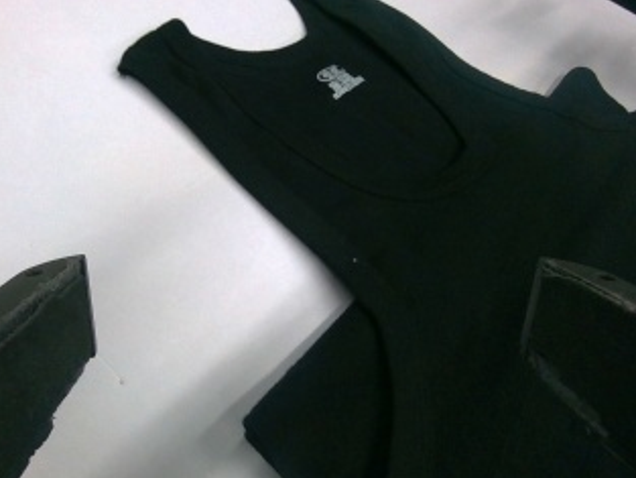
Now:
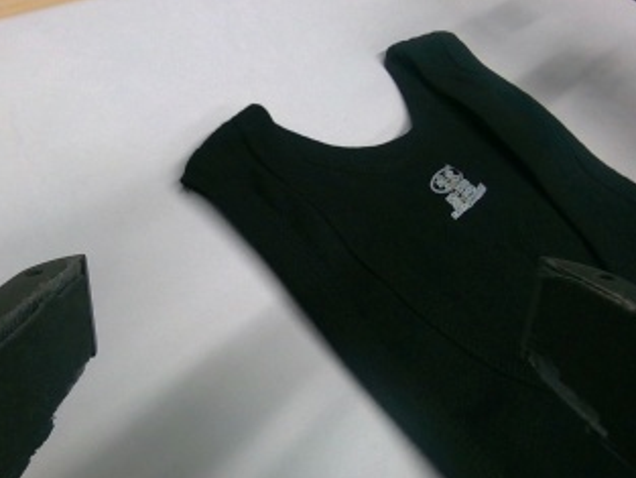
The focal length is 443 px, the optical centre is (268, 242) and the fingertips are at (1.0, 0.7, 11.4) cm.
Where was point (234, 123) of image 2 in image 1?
[159, 32]
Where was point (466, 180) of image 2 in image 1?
[347, 73]
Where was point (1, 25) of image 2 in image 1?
out of view
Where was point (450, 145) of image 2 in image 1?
[335, 49]
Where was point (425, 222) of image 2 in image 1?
[310, 99]
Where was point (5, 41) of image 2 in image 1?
out of view
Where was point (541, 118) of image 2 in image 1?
[414, 31]
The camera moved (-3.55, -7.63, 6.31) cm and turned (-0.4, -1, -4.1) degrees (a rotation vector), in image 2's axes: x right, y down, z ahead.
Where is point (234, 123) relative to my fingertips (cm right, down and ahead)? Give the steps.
In image 1: (159, 32)
Lens distortion: small
Corrected for the turn = (159, 32) rotated by (0.4, 1, 4.1) degrees = (182, 22)
Parallax in y = 22 − 123 = -101 px
Pixels from centre = 22 − 242 = -220 px
Depth = (focal length × move down − pixels from centre × move ahead) / parallax = (443 × (-7.63) − (-220) × 6.31) / (-101) = (-3380.09 − (-1388.2)) / (-101) = -1991.89 / (-101) = 19.7 cm
Right of the camera = (x − centre x) × depth / focal length = (234 − 268) × 19.7 / 443 = -1.5 cm
Down from the camera = (y − centre y) × depth / focal length = (123 − 242) × 19.7 / 443 = -5.3 cm
From the fingertips = (right, down, depth) − fingertips = (-1.5, -5.3, 19.7) − (1.0, 0.7, 11.4) = (-2.5, -6.0, 8.3) cm
Is that point where the fingertips would close? no
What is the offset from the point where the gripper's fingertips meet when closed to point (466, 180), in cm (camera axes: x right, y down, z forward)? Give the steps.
In image 1: (347, 73)
Lens distortion: small
Corrected for the turn = (347, 73) rotated by (0.4, 1, 4.1) degrees = (367, 75)
Parallax in y = 75 − 180 = -105 px
Pixels from centre = 75 − 242 = -167 px
Depth = (focal length × move down − pixels from centre × move ahead) / parallax = (443 × (-7.63) − (-167) × 6.31) / (-105) = (-3380.09 − (-1053.77)) / (-105) = -2326.32 / (-105) = 22.2 cm
Right of the camera = (x − centre x) × depth / focal length = (466 − 268) × 22.2 / 443 = 9.9 cm
Down from the camera = (y − centre y) × depth / focal length = (180 − 242) × 22.2 / 443 = -3.1 cm
From the fingertips = (right, down, depth) − fingertips = (9.9, -3.1, 22.2) − (1.0, 0.7, 11.4) = (8.9, -3.8, 10.8) cm
Is that point where the fingertips would close? no
